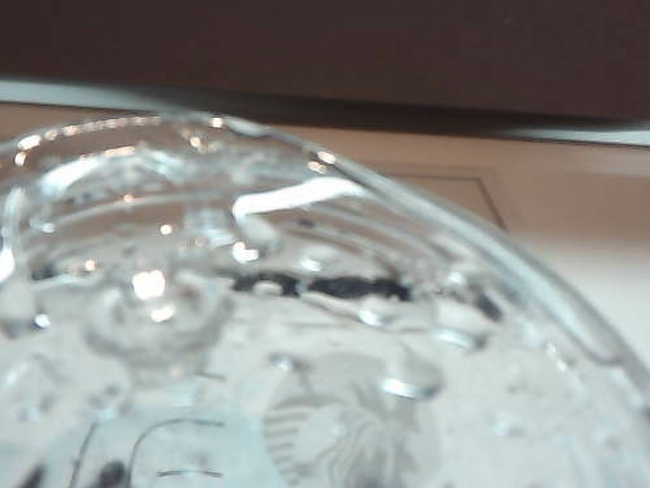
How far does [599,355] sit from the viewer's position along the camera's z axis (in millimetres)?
236

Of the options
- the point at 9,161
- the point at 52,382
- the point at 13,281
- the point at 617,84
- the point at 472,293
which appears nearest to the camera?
the point at 52,382

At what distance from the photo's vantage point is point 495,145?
0.36 metres

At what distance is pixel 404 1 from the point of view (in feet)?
0.99

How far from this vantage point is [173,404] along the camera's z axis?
0.630ft

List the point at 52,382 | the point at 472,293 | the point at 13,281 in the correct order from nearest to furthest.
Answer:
the point at 52,382, the point at 13,281, the point at 472,293

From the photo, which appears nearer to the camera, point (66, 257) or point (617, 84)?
point (66, 257)

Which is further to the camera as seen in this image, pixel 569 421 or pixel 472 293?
pixel 472 293

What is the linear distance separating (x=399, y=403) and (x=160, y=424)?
80mm

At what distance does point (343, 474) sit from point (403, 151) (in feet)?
0.67

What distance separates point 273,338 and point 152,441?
5.8 centimetres

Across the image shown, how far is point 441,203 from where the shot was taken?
300mm

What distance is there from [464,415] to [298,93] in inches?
7.87

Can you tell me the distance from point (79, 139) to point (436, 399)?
0.731 ft

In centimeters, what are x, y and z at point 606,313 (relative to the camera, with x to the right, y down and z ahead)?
(11.4, 2.8, 24.7)

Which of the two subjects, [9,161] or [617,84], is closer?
[9,161]

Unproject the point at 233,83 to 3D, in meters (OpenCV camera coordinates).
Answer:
(-0.050, -0.088, 0.324)

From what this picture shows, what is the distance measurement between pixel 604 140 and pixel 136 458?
33.1 cm

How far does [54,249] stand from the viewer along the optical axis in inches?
9.48

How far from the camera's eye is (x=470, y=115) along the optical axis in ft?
1.16

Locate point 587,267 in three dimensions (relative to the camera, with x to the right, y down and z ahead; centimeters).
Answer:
(11.7, 1.1, 27.1)

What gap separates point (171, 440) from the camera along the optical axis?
18.2cm

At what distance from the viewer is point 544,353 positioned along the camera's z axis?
23.3cm
